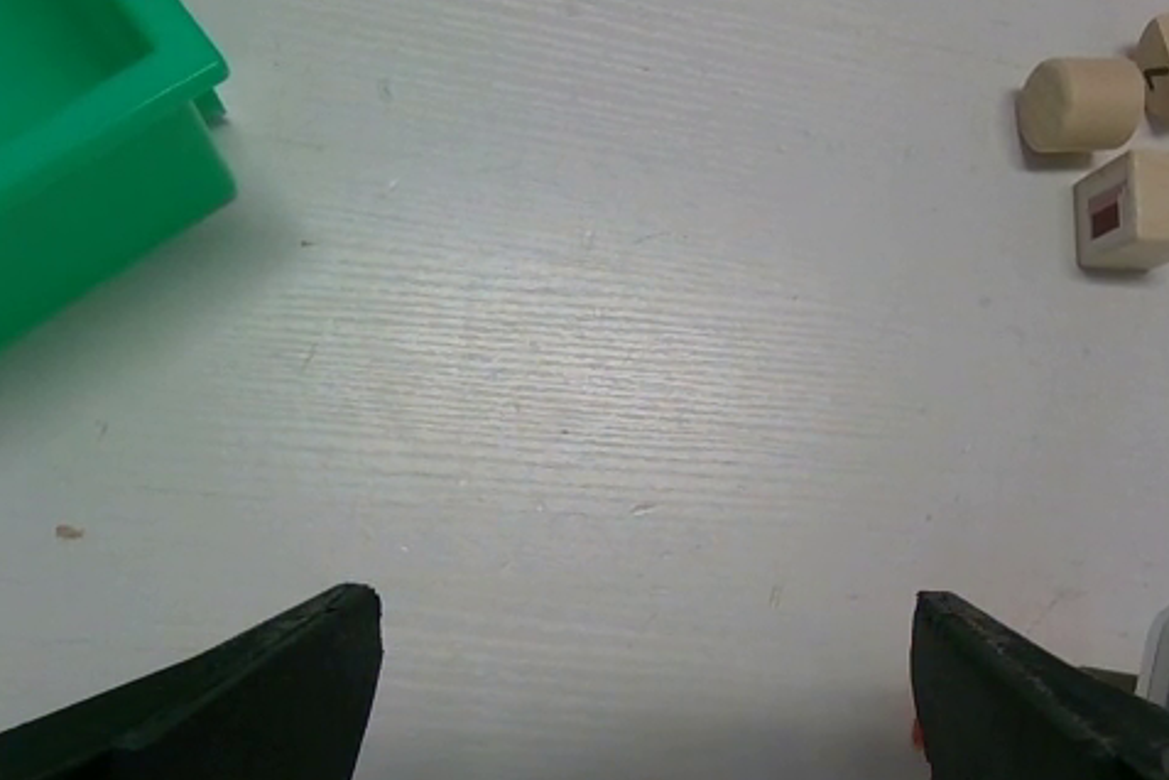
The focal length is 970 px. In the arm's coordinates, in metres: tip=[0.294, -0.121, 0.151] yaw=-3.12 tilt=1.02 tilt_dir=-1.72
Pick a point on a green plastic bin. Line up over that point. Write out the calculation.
Green plastic bin: at (47, 77)
Going straight down, the gripper lands at: (538, 609)
Offset right in the image: about -0.138 m
Offset up in the image: about 0.145 m
Image right, in the arm's axes = (cos(yaw), sin(yaw)) = (cos(-3.12), sin(-3.12)) = (-1.000, -0.022)
Image up, in the arm's axes = (-sin(yaw), cos(yaw)) = (0.022, -1.000)
Move = offset right * image right + offset up * image up = -0.138 * (-1.000, -0.022) + 0.145 * (0.022, -1.000) = (0.141, -0.142) m
Target = tip + move = (0.294, -0.121) + (0.141, -0.142) = (0.435, -0.263) m
Distance to move = sqrt(0.141^2 + (-0.142)^2) = 0.200 m
Already lined up (within 0.02 m)? 0.200 >= 0.02, so no
